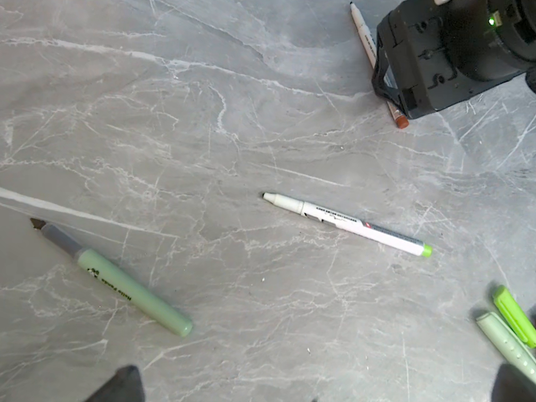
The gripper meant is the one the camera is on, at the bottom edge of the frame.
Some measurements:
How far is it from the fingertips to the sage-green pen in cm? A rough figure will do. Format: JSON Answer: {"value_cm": 17}
